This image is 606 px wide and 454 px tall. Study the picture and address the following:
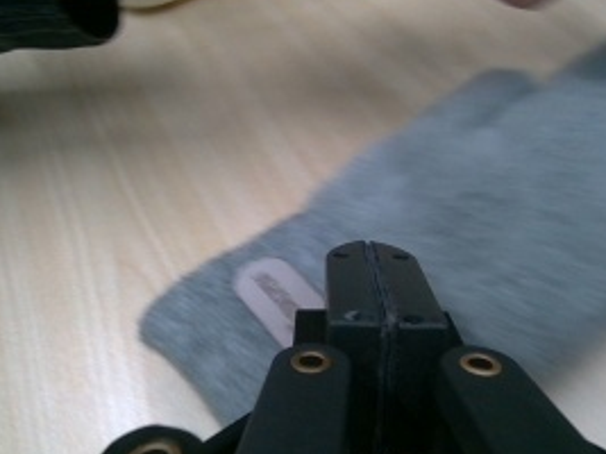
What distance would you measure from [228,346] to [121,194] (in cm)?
9.0

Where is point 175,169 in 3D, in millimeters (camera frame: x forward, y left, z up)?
(209, 53, 24)

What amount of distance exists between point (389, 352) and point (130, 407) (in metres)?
0.111

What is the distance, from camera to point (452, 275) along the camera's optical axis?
0.487 ft

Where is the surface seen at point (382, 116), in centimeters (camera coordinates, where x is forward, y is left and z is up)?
(20.7, -3.3, 4.6)

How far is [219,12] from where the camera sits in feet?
0.883

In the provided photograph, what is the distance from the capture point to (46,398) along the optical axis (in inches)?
6.33

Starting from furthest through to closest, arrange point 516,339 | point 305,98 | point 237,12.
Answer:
point 237,12, point 305,98, point 516,339

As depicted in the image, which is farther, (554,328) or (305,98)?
(305,98)

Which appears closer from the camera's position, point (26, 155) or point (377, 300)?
point (377, 300)

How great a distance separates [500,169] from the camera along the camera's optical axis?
172 millimetres

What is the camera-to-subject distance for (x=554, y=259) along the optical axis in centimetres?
14.7

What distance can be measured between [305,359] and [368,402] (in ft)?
0.050

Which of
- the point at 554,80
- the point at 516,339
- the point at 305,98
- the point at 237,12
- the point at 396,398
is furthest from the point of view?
the point at 237,12

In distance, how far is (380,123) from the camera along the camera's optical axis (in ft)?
0.674

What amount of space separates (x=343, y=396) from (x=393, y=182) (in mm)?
128

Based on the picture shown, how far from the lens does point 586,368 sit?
5.50 inches

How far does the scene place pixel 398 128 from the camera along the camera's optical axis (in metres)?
0.201

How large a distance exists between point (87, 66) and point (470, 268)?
0.220m

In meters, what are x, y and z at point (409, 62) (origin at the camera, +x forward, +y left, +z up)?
(0.223, -0.048, 0.074)

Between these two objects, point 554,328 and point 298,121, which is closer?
point 554,328

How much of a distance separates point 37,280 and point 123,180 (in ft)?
0.171

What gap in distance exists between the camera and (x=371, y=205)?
6.96 inches
